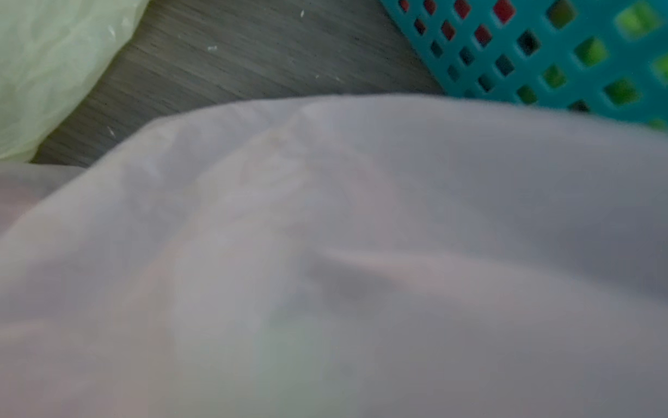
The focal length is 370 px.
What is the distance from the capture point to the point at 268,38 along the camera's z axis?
6.43 inches

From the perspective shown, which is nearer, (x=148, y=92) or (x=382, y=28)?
(x=148, y=92)

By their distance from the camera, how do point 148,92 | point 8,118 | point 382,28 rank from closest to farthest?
point 8,118 → point 148,92 → point 382,28

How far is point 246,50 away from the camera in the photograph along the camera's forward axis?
6.33 inches

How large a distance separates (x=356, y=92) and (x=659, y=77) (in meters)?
0.093

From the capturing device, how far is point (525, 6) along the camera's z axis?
11.1cm

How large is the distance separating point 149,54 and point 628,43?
154mm

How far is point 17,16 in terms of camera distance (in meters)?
0.111

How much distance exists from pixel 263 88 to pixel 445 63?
71mm

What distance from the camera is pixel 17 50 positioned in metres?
0.111

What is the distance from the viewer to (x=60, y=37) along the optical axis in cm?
11.7

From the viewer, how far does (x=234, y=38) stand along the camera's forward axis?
16.1 centimetres

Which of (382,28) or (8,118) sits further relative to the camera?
(382,28)

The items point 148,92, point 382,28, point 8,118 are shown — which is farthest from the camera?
point 382,28

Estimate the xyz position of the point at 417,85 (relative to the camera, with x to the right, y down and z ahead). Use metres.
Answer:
(0.033, -0.048, 0.170)

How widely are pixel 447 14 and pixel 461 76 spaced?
0.022 metres

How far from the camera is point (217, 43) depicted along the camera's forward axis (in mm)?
159

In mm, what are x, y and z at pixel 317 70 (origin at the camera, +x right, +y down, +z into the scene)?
(-9, -55, 164)

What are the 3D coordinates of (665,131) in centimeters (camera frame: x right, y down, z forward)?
(7.3, -1.6, 10.3)

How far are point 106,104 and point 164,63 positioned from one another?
3.0 centimetres

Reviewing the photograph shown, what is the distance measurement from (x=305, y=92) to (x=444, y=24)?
54mm

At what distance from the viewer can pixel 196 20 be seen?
159 millimetres
